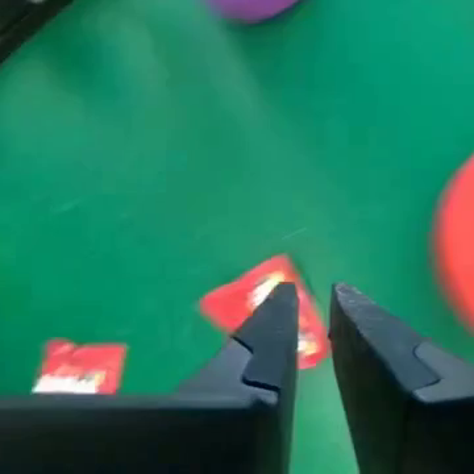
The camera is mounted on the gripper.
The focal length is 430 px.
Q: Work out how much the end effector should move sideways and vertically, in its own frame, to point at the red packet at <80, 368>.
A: Left: 175 millimeters, down: 169 millimeters.
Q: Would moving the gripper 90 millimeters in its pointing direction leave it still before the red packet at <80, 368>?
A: Yes.
